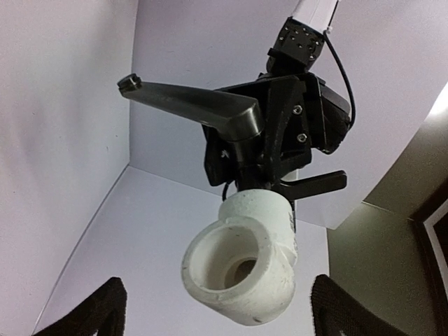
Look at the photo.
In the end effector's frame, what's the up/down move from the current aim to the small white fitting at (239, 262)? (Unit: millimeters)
Offset is 12 millimeters up.
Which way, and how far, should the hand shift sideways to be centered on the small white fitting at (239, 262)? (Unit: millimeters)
That's 6 millimeters to the right.
